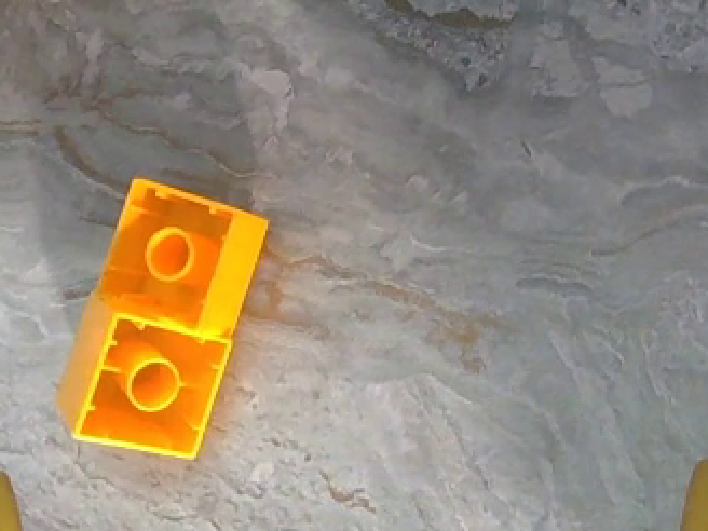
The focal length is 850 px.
In this image, the depth of the bench at <622, 210> is roughly 0.199 m.
Along the camera's viewing axis, the orange brick at <160, 318> is 0.204 m out.
Judging by eye, the spot at pixel <24, 465> is 0.240 m from the camera.
The range from the camera to the spot at pixel <182, 210> is 0.212 m.
